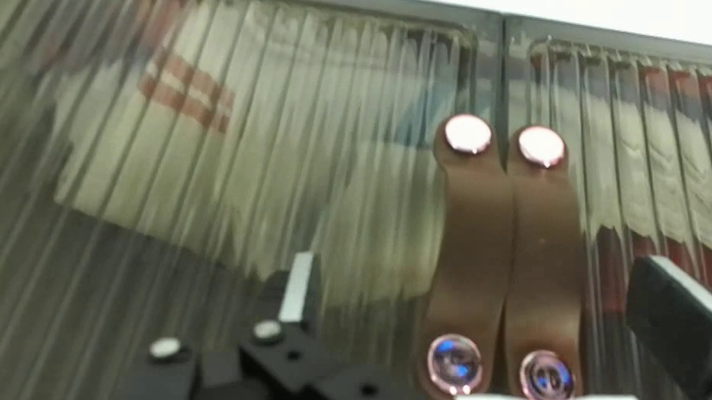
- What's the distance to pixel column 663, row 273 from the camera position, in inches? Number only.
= 5.6
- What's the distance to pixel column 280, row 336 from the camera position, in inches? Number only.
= 4.5
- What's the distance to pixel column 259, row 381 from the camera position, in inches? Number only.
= 4.2
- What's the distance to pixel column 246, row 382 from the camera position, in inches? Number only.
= 4.3
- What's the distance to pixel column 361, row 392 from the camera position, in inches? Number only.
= 3.5
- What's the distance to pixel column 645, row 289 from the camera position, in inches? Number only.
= 5.9
